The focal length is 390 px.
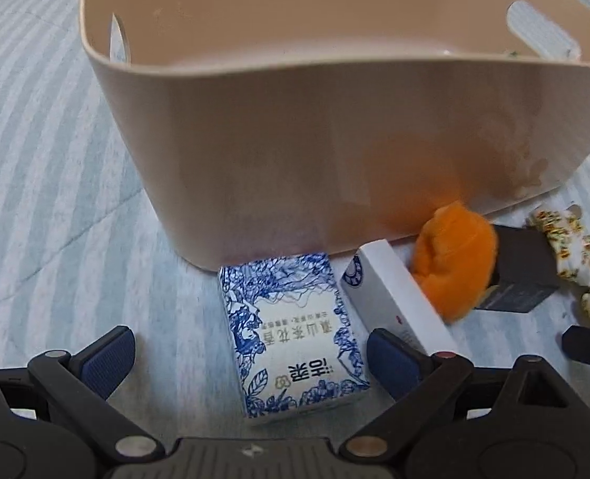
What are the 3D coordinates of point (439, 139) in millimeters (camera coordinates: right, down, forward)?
(48, -33, 121)

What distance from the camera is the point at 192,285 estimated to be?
0.557ft

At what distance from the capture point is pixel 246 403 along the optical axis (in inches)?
5.12

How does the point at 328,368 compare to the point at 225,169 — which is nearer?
the point at 225,169

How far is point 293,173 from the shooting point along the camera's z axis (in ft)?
0.386

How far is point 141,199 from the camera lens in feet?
0.626

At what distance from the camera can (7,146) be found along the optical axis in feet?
0.656

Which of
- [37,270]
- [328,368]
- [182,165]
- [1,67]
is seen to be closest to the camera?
[182,165]

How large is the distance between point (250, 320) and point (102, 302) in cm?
7.0

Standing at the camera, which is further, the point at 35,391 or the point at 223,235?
the point at 223,235

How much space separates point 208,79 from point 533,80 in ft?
0.340

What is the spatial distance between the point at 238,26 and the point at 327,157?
19.3 cm

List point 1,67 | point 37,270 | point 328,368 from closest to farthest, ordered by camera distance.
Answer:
1. point 328,368
2. point 37,270
3. point 1,67

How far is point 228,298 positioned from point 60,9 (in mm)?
371

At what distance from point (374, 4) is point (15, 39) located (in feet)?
1.080

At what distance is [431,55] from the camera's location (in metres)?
0.089

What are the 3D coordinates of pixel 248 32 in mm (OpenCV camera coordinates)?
(-30, -150, 257)

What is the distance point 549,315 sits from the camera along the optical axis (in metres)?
0.182

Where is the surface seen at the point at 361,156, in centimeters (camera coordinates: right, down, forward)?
(2.1, -2.5, 11.8)

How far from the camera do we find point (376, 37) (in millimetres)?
290

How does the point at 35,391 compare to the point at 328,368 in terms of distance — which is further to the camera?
the point at 328,368

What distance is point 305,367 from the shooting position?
0.137 metres

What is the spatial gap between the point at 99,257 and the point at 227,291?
0.070 m
